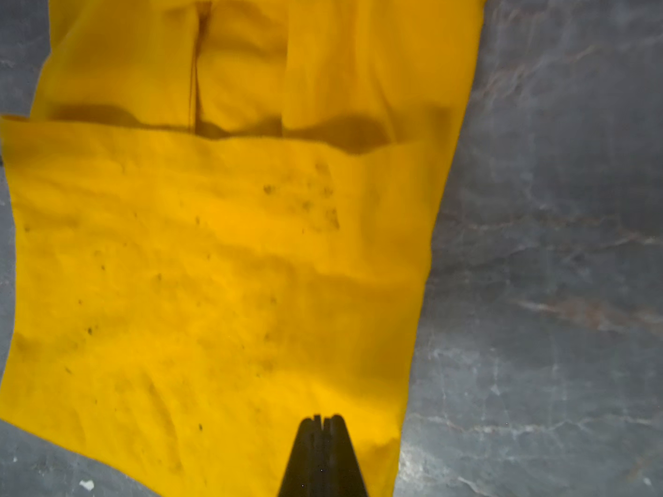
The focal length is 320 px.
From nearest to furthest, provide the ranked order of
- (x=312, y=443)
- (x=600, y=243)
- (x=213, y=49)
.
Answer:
(x=312, y=443)
(x=600, y=243)
(x=213, y=49)

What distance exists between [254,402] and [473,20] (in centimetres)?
18.2

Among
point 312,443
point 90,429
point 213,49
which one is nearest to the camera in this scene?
point 312,443

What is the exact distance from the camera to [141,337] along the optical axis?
0.162 m

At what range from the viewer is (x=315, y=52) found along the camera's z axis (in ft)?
0.438

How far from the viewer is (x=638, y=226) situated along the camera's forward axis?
0.125 meters

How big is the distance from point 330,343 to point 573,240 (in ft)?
0.352

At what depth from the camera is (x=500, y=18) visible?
133 millimetres

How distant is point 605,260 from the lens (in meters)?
0.128

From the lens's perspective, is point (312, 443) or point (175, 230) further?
point (175, 230)

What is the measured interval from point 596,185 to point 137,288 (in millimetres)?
213

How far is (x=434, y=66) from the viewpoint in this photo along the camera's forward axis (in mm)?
133

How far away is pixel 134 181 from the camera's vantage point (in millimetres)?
157

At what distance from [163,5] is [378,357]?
0.185 m

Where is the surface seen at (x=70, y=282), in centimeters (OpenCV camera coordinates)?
(-14.8, 1.8, 17.2)

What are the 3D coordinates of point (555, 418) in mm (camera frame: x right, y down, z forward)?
(93, 66, 133)

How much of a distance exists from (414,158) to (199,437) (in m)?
0.162

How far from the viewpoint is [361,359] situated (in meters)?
0.138

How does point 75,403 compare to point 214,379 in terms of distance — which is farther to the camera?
point 75,403

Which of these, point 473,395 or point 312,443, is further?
point 473,395

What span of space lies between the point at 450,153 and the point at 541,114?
0.122 feet

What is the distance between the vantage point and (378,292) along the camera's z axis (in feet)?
0.453

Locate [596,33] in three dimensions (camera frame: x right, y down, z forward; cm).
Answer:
(10.2, -7.7, 12.6)
